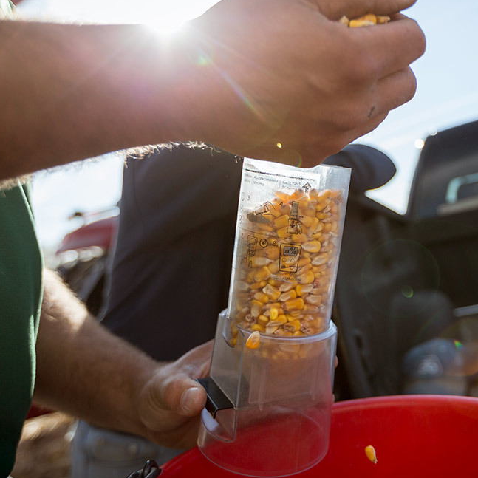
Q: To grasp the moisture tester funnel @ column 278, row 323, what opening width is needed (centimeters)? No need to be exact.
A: 8 cm wide.
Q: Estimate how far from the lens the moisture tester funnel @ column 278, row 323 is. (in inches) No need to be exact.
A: I'd estimate 18 in.
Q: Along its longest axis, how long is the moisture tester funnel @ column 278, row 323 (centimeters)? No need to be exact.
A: About 22 cm, I think.
